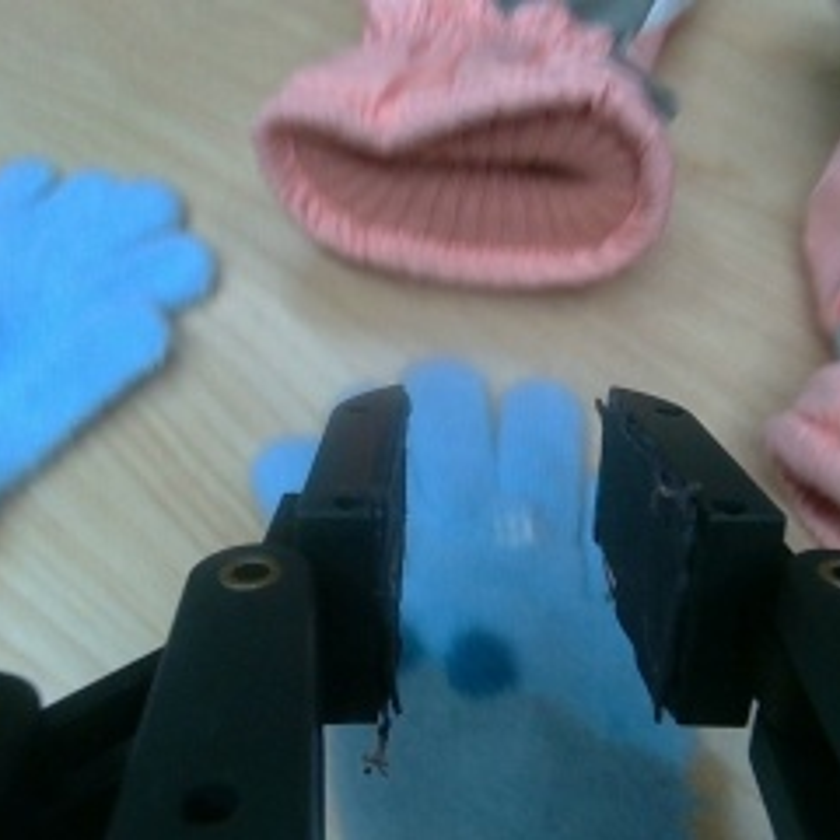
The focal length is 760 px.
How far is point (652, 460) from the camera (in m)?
0.09
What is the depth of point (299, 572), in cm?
7.3
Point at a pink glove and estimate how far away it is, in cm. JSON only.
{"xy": [463, 148], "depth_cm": 17.1}
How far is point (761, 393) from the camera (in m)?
0.18
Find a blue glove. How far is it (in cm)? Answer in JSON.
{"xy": [530, 750], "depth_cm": 13.5}
